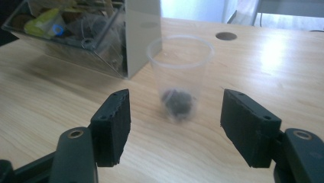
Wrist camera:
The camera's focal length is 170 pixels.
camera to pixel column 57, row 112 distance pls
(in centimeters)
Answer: Approx. 24.8 centimeters.
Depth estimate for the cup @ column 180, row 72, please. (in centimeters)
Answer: Approx. 15.4 centimeters.
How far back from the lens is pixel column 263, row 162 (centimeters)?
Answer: Approx. 7.1 centimeters.
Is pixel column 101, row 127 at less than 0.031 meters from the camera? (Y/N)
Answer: N.
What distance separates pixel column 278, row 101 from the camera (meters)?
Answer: Approx. 0.233 meters.
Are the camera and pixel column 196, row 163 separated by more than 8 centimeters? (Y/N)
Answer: Y.
